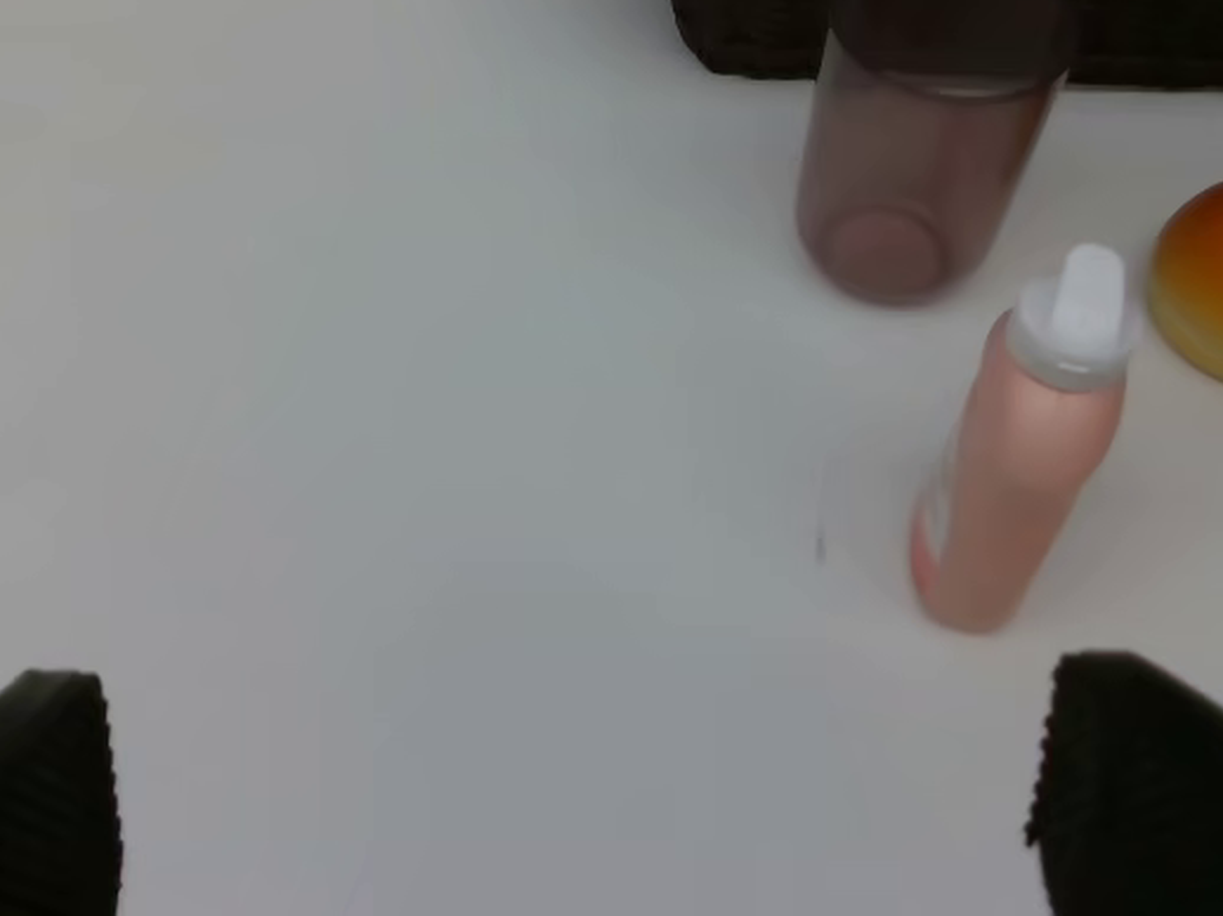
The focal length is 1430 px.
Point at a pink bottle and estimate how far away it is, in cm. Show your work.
Pixel: (1040, 419)
Opposite edges: (965, 410), (1095, 465)
Size in pixels = sqrt((1095 - 965)**2 + (465 - 410)**2) = 141 px
Real size ~ 3.2 cm
Depth = focal length * real size / size in pixels = 1430 * 3.2 / 141 = 32.5 cm
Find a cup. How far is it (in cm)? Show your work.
Pixel: (952, 41)
Opposite edges: (816, 103), (1033, 144)
Size in pixels = sqrt((1033 - 816)**2 + (144 - 103)**2) = 221 px
Real size ~ 6.2 cm
Depth = focal length * real size / size in pixels = 1430 * 6.2 / 221 = 40.1 cm
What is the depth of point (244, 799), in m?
0.378
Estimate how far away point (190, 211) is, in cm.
49.6
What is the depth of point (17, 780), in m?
0.094
